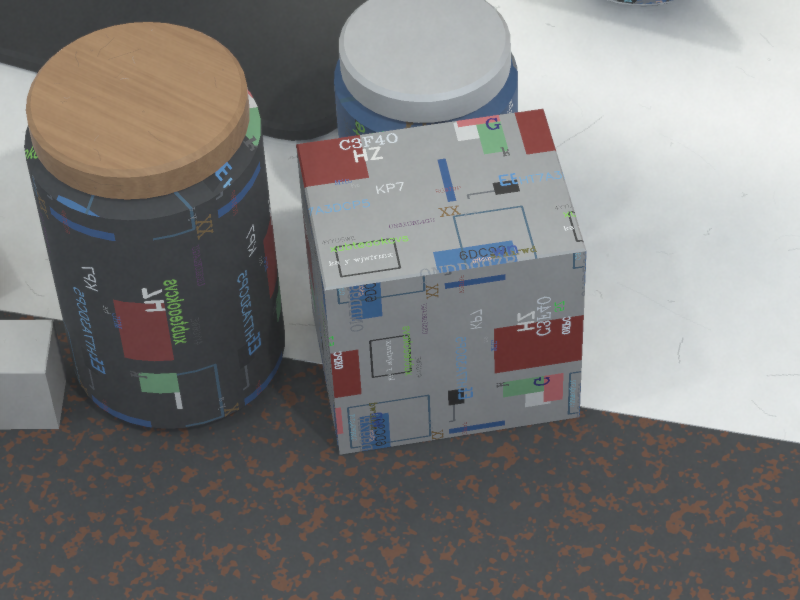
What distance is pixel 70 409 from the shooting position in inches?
35.41

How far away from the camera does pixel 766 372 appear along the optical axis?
0.899 metres

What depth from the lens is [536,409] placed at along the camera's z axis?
0.878 m

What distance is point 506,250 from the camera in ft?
2.666

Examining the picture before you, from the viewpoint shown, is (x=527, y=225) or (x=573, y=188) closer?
(x=527, y=225)

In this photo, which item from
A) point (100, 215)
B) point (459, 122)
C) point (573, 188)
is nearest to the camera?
point (100, 215)

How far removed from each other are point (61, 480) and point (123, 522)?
0.033 m

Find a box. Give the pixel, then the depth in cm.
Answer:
(444, 279), 81.1 cm

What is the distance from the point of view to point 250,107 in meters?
0.823

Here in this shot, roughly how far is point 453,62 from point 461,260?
0.308ft

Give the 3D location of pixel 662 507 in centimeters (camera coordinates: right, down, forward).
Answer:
(10.0, 7.9, 85.8)

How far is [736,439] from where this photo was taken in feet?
2.881

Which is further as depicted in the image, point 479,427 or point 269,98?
point 269,98

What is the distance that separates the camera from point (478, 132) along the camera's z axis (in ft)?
2.796

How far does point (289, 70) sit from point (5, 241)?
15.0cm

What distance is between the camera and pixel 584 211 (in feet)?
3.146

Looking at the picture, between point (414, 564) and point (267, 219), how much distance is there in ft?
0.462

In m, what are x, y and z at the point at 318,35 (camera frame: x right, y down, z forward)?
(-0.037, -0.120, 1.022)
